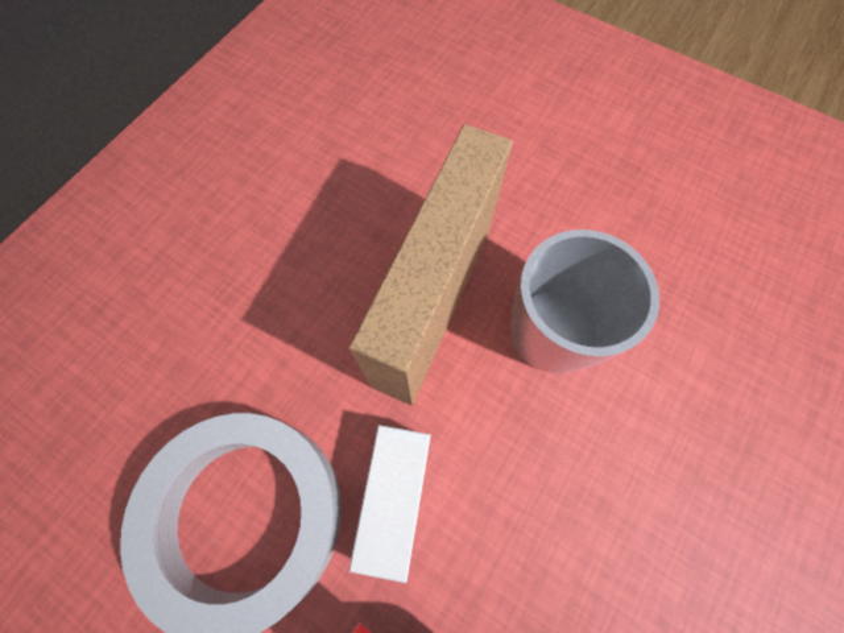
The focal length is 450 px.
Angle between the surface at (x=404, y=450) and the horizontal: 0°
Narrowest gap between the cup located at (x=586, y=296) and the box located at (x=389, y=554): 0.07 m
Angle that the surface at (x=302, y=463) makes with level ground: 0°
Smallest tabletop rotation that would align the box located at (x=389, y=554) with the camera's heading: 11°
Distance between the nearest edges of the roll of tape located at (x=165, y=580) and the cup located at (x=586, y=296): 0.13 m
